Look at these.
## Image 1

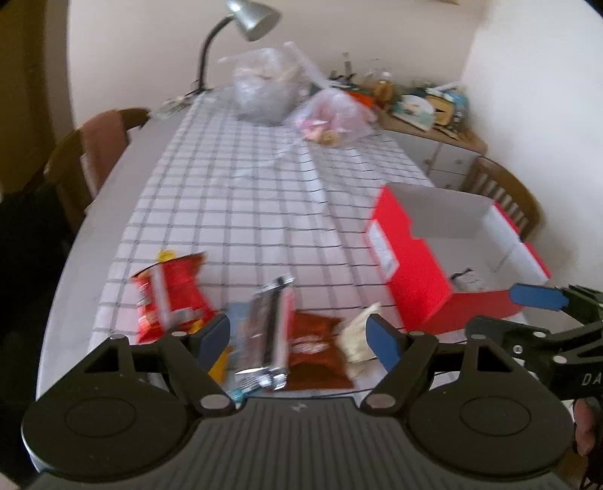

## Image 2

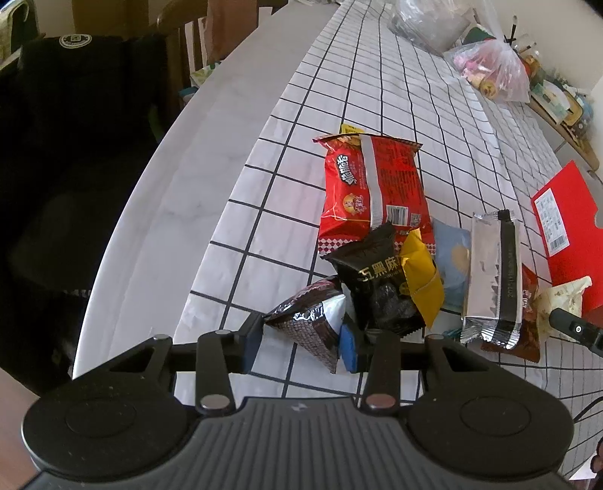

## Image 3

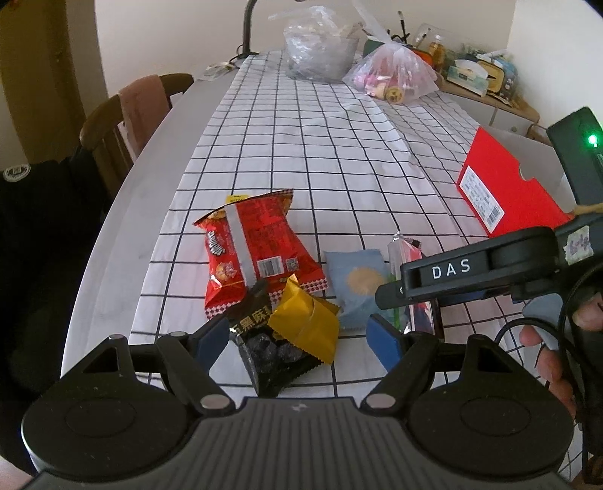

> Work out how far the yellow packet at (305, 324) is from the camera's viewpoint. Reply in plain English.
From where the picture was taken, the yellow packet at (305, 324) is about 18.6 centimetres away.
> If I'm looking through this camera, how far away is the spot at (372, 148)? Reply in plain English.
From the viewpoint of this photo, the spot at (372, 148) is 41.8 centimetres away.
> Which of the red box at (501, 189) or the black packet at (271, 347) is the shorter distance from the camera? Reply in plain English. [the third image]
Looking at the red box at (501, 189) and the black packet at (271, 347), what sits nearer the lens is the black packet.
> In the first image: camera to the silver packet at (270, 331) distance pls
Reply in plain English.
Looking through the camera, the silver packet at (270, 331) is about 26.2 centimetres away.
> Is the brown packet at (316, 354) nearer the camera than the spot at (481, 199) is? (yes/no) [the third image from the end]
Yes.
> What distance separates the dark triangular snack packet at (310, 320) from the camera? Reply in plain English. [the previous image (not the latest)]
Along the camera's viewing axis, the dark triangular snack packet at (310, 320) is 13.2 centimetres out.
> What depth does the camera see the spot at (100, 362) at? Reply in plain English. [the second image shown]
The picture puts the spot at (100, 362) at a depth of 13.5 centimetres.
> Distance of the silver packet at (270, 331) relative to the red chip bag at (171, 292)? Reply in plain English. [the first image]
distance from the red chip bag at (171, 292) to the silver packet at (270, 331) is roughly 12.0 centimetres
